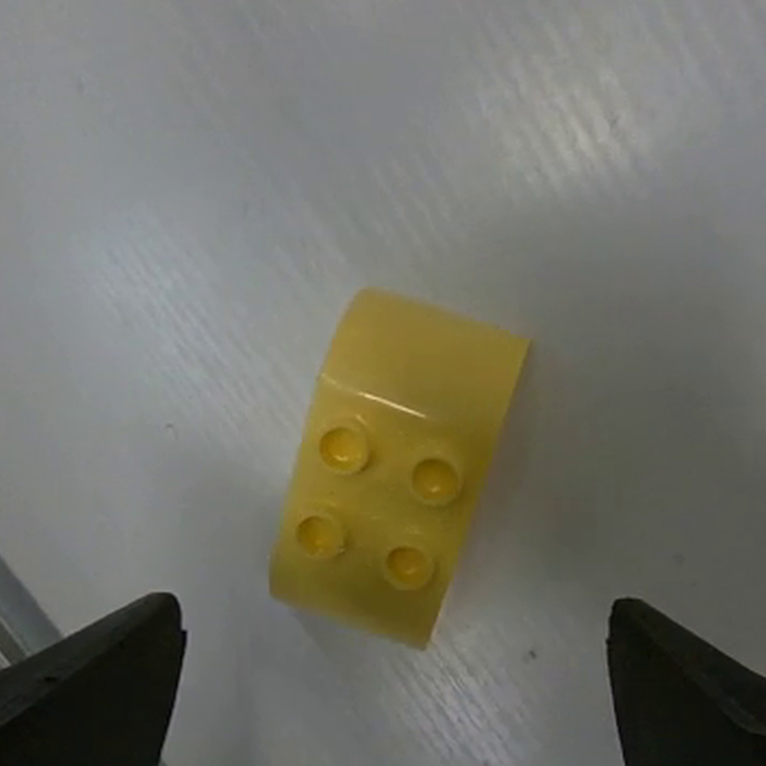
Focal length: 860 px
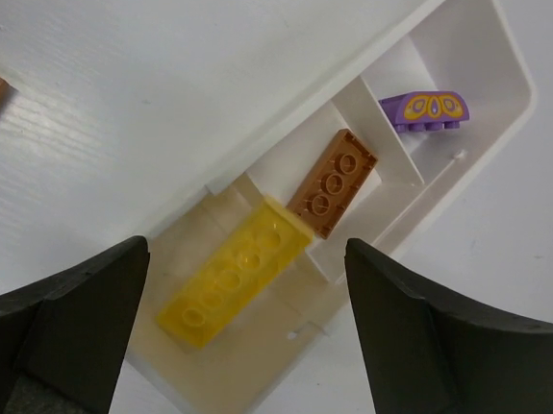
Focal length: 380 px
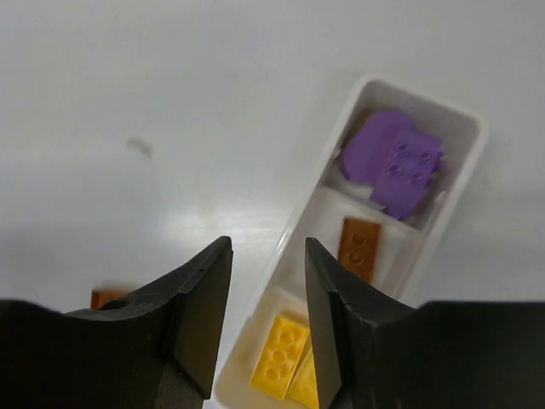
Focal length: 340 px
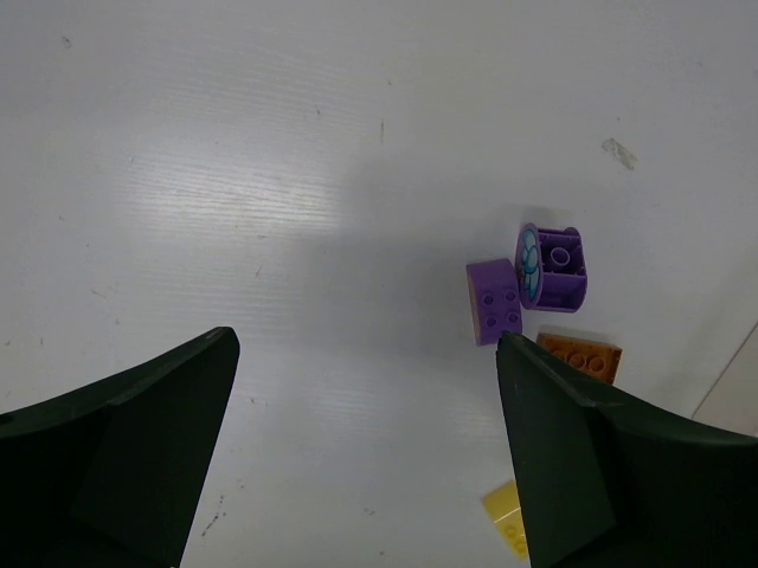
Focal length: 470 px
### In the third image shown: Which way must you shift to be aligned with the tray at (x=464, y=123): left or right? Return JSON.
{"value": "right"}

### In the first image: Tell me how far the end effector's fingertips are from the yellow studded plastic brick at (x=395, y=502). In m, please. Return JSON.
{"value_m": 0.021}

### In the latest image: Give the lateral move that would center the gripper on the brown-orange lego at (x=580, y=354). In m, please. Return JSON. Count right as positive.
{"right_m": 0.159}

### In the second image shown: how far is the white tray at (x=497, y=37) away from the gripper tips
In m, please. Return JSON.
{"value_m": 0.205}

